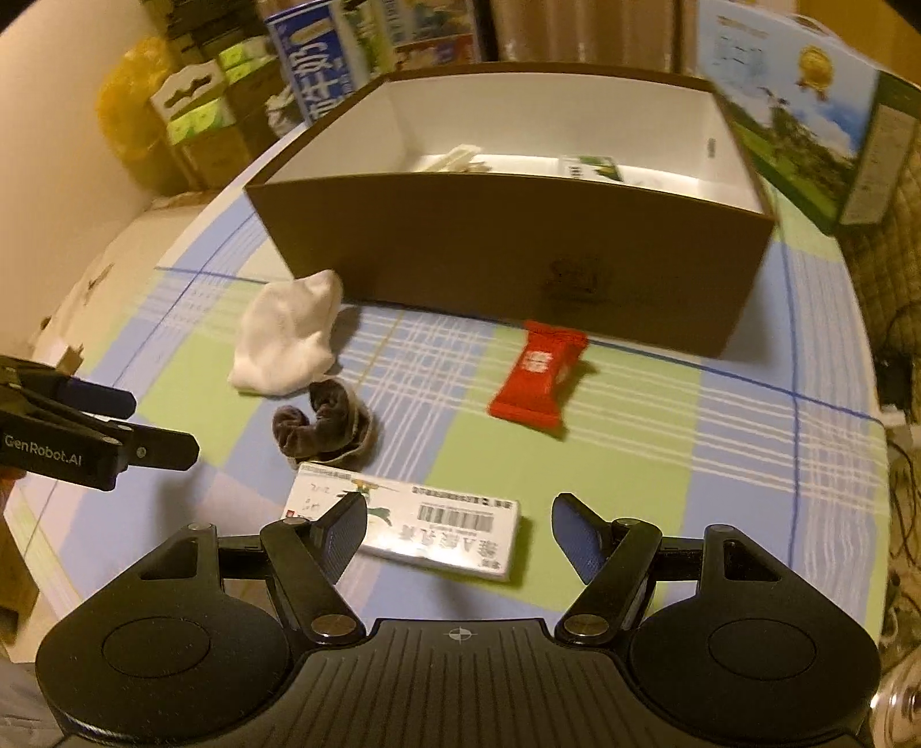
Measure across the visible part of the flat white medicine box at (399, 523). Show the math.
Physical size ≈ 3.9 cm
Edge pixels: (393, 558), (408, 483)
Apparent size = √((408 − 393)² + (558 − 483)²) = 76 px
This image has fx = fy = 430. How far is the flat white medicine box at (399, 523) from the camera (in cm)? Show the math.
Distance from the camera = focal length × physical size / apparent size = 430 × 3.9 / 76 = 22.1 cm
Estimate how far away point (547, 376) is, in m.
0.24
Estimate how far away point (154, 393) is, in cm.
33.2
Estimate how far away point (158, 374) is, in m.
0.34
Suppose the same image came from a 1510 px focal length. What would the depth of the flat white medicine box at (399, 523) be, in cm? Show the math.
Distance from the camera = focal length × physical size / apparent size = 1510 × 3.9 / 76 = 77.5 cm
